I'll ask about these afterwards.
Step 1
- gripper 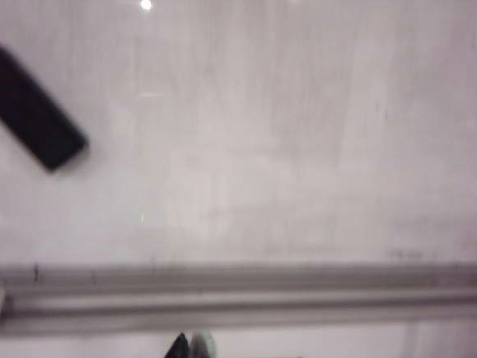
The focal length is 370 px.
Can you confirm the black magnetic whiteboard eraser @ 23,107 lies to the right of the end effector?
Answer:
No.
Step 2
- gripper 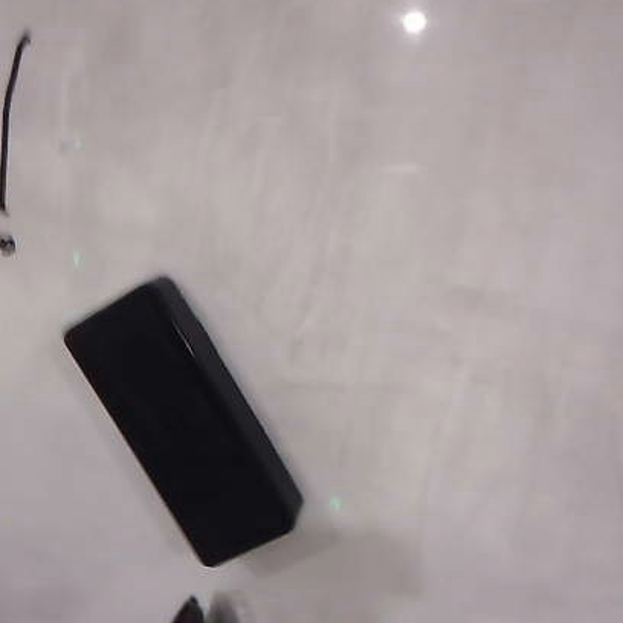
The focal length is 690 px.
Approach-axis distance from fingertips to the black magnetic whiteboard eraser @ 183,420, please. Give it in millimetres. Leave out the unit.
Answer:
171
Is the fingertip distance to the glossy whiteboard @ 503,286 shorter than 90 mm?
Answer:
No.
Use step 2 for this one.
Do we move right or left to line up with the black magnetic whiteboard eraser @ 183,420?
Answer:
left
